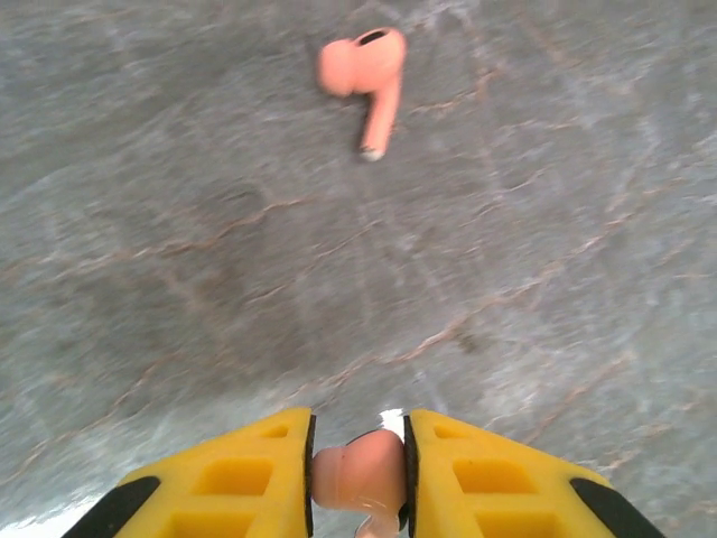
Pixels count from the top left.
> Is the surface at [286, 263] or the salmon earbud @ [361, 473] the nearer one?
The salmon earbud @ [361, 473], it seems.
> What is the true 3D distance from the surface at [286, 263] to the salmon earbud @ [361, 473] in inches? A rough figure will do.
Straight line: 2 inches.
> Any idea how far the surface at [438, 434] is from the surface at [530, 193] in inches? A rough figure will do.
4 inches
